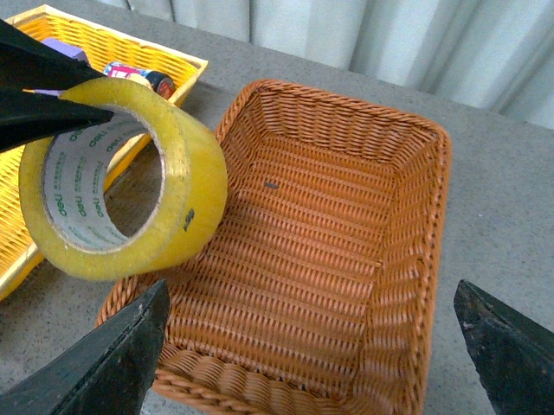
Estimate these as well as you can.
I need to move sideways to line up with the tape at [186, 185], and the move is 53mm to the left.
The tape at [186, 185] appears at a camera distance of 170mm.
